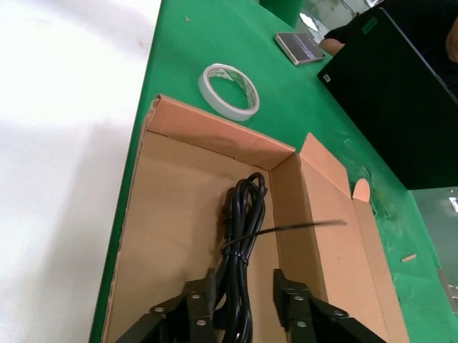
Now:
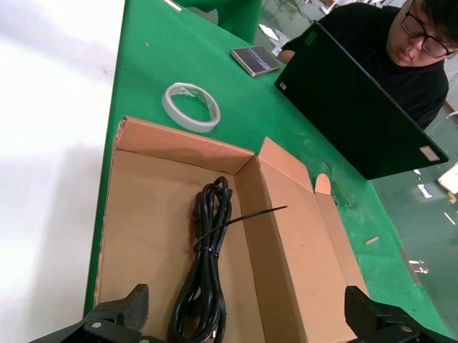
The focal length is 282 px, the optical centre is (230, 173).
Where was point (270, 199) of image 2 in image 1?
[310, 203]
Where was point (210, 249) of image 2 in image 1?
[239, 254]
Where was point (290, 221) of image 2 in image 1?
[328, 229]
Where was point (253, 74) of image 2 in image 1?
[296, 62]
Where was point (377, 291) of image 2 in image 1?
[412, 317]
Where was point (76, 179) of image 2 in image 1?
[99, 160]
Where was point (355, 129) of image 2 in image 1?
[404, 133]
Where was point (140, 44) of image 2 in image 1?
[180, 18]
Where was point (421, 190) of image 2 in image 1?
[452, 203]
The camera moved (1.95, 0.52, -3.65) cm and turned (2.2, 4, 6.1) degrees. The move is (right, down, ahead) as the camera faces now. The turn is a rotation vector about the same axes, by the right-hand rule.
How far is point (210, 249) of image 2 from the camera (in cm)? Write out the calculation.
In image 1: (239, 254)
Lens distortion: small
Without the rotation = (239, 254) rotated by (-2.2, -4, -6.1) degrees = (229, 265)
Disparity in x = 229 - 210 = 19 px
Pixels from centre = 229 - 230 = -1 px
Depth = (focal length * move right - pixels from centre * move ahead) / disparity = (282 * 1.95 - (-1) * (-3.65)) / 19 = (549.9 - 3.65) / 19 = 546.25 / 19 = 28.8 cm
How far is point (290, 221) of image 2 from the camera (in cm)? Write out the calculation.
In image 1: (328, 229)
Lens distortion: small
Without the rotation = (328, 229) rotated by (-2.2, -4, -6.1) degrees = (313, 229)
Disparity in x = 313 - 290 = 23 px
Pixels from centre = 313 - 230 = 83 px
Depth = (focal length * move right - pixels from centre * move ahead) / disparity = (282 * 1.95 - 83 * (-3.65)) / 23 = (549.9 - (-302.95)) / 23 = 852.85 / 23 = 37.1 cm
